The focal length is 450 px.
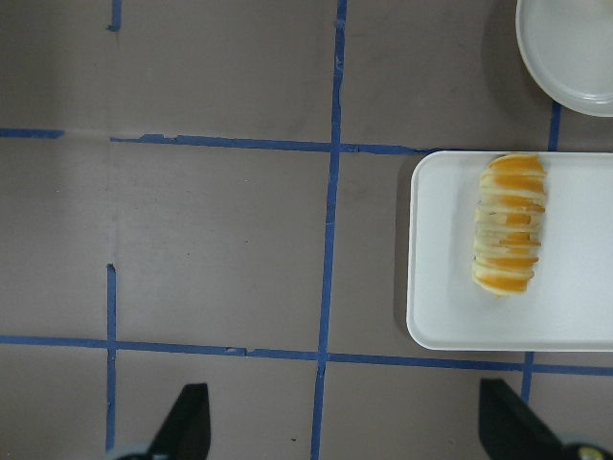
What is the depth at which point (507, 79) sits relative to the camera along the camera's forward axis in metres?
0.480

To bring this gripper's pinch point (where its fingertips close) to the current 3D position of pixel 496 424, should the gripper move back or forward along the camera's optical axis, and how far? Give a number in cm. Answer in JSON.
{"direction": "back", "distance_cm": 2.9}

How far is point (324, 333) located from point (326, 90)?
27.3cm

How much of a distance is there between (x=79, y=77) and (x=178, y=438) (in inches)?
19.14

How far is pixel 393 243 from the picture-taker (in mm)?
500

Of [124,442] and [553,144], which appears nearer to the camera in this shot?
[553,144]

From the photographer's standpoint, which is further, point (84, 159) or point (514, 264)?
point (84, 159)

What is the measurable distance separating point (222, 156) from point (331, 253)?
0.163m

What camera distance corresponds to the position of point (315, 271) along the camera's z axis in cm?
50.5

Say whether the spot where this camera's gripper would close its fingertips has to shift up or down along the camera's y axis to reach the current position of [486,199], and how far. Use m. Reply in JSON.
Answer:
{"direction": "up", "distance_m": 0.089}

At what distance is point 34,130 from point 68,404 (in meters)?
0.320

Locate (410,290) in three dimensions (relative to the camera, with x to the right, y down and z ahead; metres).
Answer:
(0.115, 0.069, 0.503)

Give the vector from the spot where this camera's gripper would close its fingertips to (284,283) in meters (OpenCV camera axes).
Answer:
(-0.039, 0.003, 0.347)

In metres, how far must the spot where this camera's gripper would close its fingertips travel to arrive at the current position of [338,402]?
0.388

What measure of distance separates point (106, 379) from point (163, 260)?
0.525 feet

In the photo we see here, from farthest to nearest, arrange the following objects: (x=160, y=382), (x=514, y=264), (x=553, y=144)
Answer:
(x=160, y=382) → (x=553, y=144) → (x=514, y=264)

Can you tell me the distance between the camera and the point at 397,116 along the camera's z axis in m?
0.486

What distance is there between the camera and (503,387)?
0.137 m

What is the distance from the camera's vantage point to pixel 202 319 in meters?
0.513

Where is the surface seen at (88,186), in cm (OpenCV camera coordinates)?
(-24.7, -4.9, 49.9)

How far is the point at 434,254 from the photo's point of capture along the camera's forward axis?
1.637 ft

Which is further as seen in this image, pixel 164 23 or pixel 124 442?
pixel 124 442

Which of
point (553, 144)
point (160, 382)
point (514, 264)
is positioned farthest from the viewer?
point (160, 382)

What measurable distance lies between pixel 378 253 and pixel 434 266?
6.4 cm

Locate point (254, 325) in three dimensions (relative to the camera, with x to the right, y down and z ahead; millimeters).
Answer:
(-62, 110, 513)

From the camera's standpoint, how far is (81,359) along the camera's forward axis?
0.521 meters

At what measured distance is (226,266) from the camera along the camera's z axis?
1.661ft
